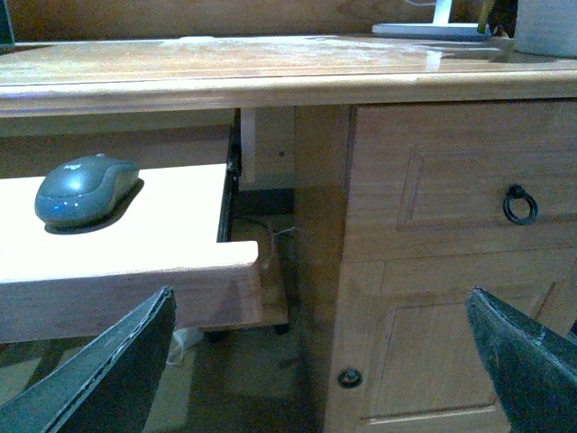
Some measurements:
how far r the fingers from the mouse

21.8cm.

How distant is the round knob at x=516, y=193 from the gripper fingertips?

38.6cm.

